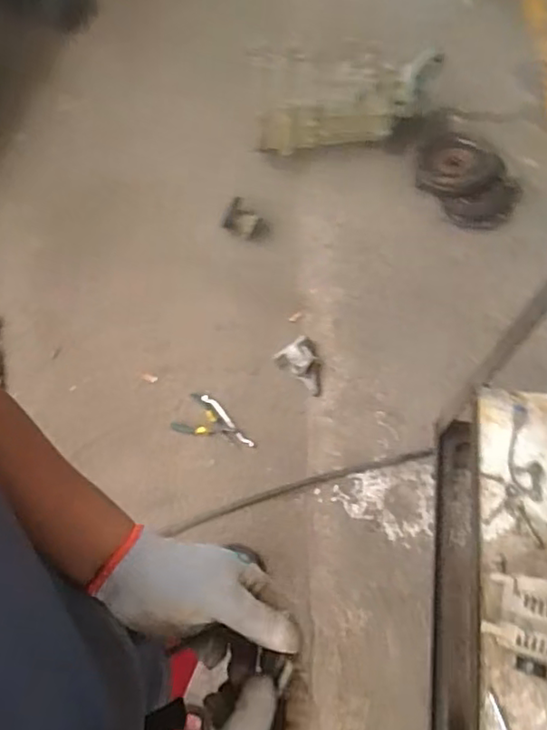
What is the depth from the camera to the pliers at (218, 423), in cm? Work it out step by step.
Edge pixels: (170, 426), (256, 443)
Physical span across the line of sight ≈ 22.4 cm
Apparent span = sqrt((256 - 170)^2 + (443 - 426)^2) = 88 px
Focal length ≈ 600 px
Depth = focal length * physical span / apparent span = 600 * 22.4 / 88 = 152.7 cm
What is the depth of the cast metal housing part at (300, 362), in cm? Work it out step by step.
Edge pixels: (274, 354), (320, 392)
Physical span across the line of sight ≈ 15.6 cm
Apparent span = sqrt((320 - 274)^2 + (392 - 354)^2) = 60 px
Depth = focal length * physical span / apparent span = 600 * 15.6 / 60 = 156.0 cm
